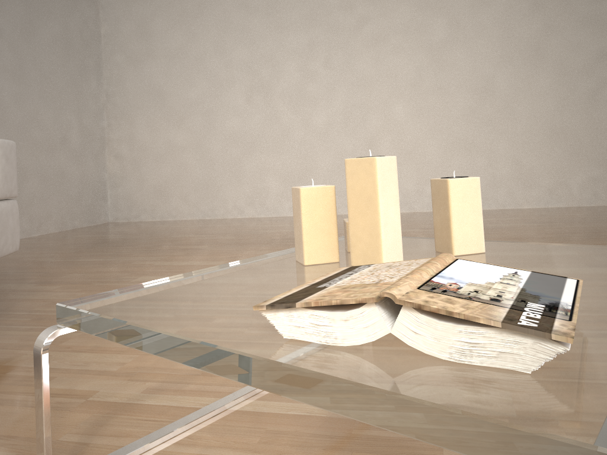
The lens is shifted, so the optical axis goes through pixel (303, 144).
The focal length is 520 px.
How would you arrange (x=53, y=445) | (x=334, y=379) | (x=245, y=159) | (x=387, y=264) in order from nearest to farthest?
(x=334, y=379)
(x=387, y=264)
(x=53, y=445)
(x=245, y=159)

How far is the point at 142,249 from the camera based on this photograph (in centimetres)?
304

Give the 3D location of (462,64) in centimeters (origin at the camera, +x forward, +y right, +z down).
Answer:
(431, 132, -66)

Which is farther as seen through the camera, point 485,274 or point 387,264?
point 387,264

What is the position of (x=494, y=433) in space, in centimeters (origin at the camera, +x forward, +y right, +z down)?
(34, 12, 19)

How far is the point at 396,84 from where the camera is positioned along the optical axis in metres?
4.44

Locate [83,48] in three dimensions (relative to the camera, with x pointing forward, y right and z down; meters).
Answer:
(4.94, -2.09, -0.91)

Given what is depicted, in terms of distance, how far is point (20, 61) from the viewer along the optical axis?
418 cm

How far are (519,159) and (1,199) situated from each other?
3675mm

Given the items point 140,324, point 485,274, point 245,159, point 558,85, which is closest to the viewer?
point 485,274

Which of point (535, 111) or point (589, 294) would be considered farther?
point (535, 111)

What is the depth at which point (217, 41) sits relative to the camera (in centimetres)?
489

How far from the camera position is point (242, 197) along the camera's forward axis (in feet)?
15.7

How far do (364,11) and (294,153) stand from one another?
139cm

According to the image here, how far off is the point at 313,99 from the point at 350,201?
12.4 feet

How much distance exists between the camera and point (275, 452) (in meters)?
0.77

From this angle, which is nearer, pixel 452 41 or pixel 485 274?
pixel 485 274

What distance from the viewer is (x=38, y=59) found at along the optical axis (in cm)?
437

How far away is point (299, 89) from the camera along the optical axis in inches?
184

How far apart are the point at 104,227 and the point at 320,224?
4.12 m

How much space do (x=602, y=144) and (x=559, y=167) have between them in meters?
0.36

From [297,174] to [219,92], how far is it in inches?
42.6

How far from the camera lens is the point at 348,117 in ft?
14.9
